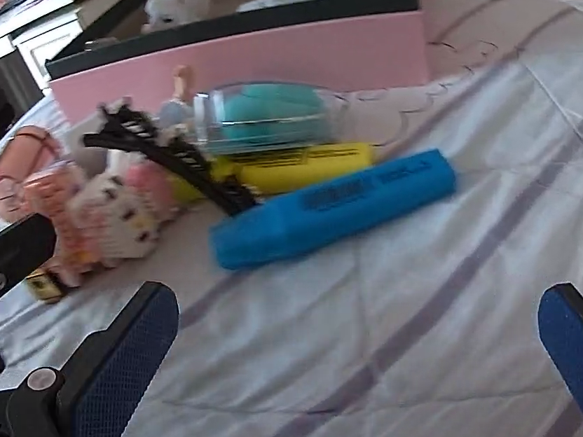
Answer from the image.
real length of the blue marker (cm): 10.2
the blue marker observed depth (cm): 16.3
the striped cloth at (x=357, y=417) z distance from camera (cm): 11.4
